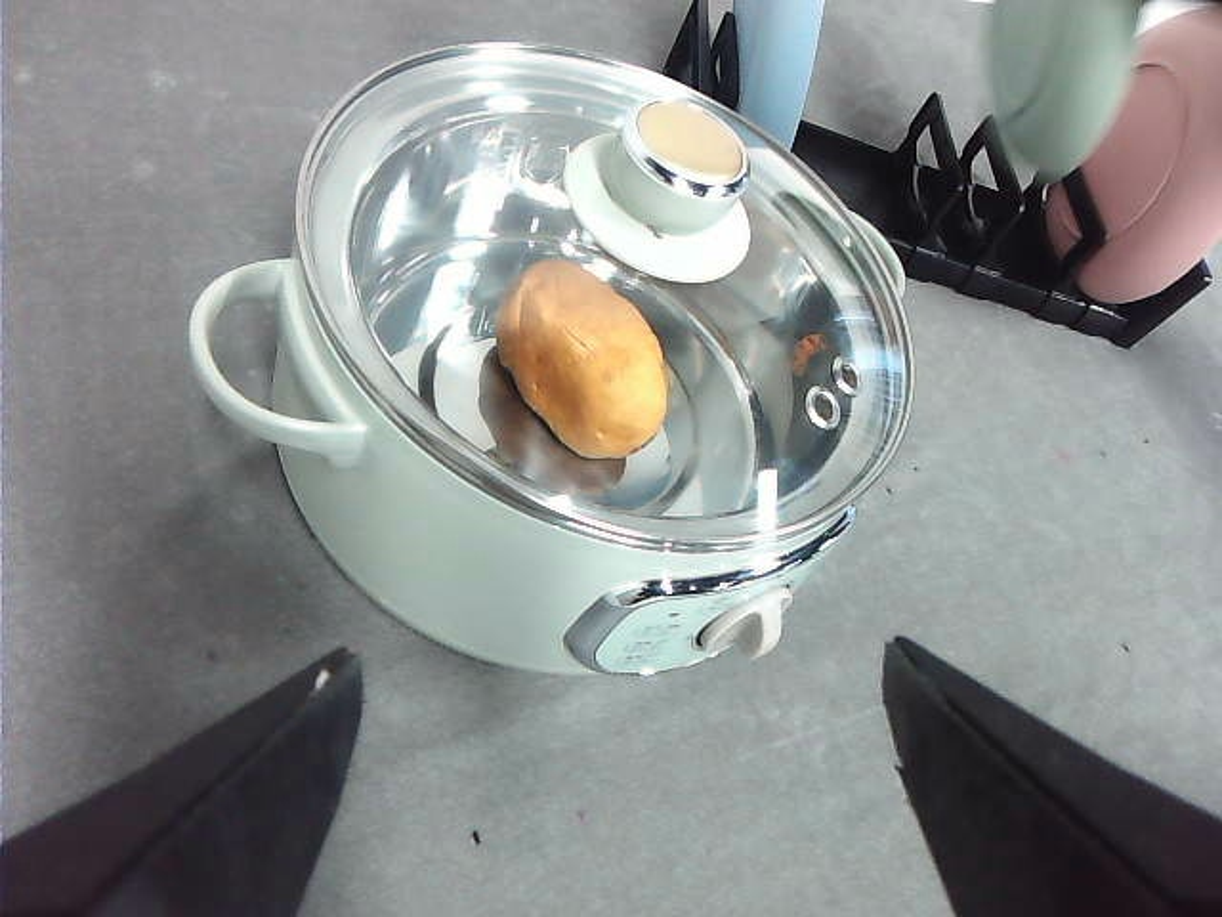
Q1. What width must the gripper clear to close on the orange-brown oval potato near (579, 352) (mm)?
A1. About 87 mm.

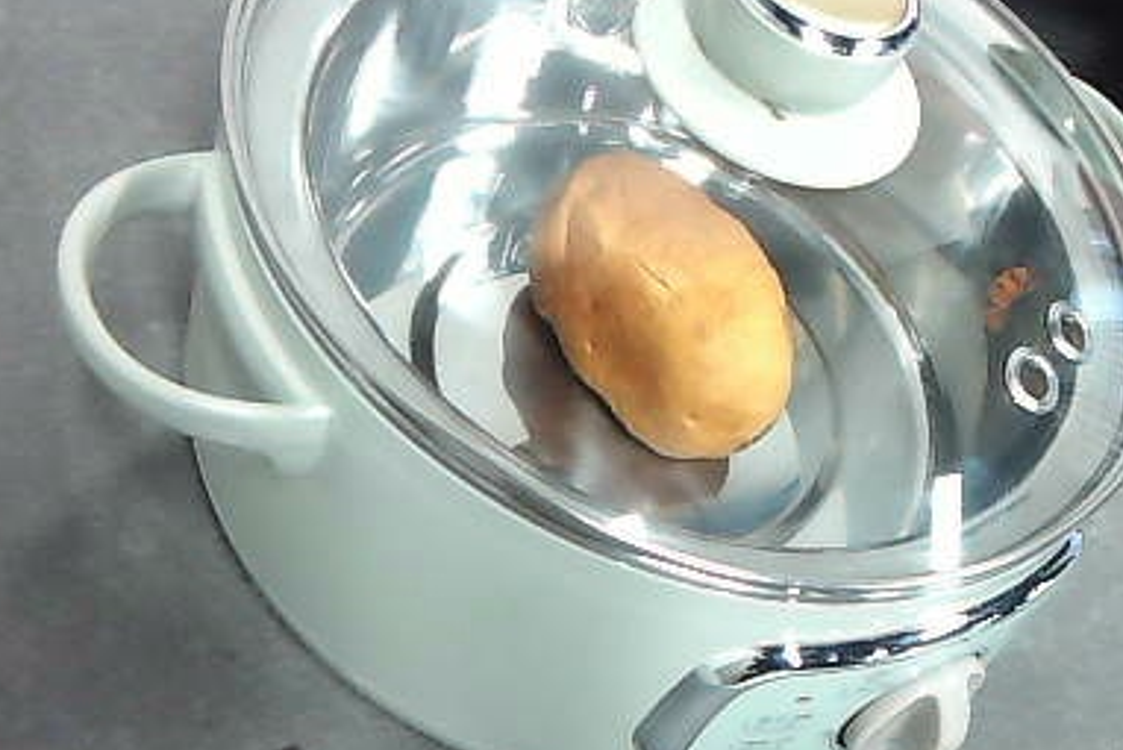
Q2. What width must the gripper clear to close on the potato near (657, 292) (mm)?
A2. About 86 mm.

